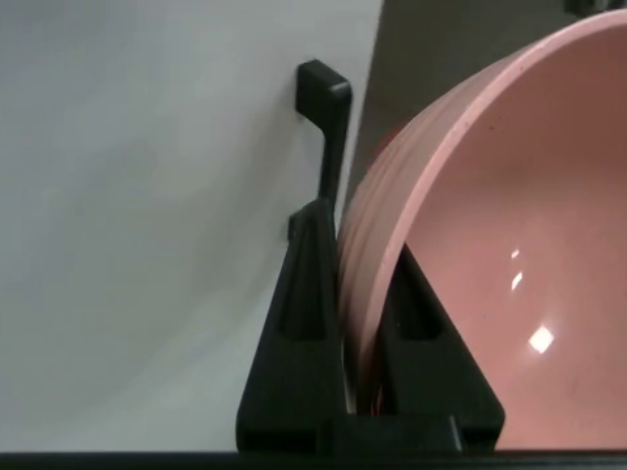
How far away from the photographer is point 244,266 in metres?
0.226

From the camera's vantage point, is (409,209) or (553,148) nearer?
(409,209)

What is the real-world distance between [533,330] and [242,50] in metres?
0.149

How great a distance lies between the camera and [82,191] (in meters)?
0.140

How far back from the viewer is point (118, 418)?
0.743ft

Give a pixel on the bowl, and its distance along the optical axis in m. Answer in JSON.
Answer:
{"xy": [550, 235], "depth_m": 0.158}

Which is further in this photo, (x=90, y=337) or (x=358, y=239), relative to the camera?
(x=90, y=337)

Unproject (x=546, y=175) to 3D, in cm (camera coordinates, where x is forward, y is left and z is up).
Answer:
(14.8, -8.1, 2.1)

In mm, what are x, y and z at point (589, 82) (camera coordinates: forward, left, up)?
(117, -76, 42)

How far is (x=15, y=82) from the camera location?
0.110 meters

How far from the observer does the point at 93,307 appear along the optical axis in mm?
171

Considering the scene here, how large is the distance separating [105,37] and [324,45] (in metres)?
0.087

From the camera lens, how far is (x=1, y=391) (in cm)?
16.4

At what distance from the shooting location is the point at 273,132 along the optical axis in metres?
0.184

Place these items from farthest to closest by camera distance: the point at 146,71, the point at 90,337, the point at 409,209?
the point at 90,337 > the point at 146,71 > the point at 409,209

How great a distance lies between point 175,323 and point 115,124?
0.369 feet

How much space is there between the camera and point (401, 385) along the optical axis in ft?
0.222

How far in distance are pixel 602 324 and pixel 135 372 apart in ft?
0.683
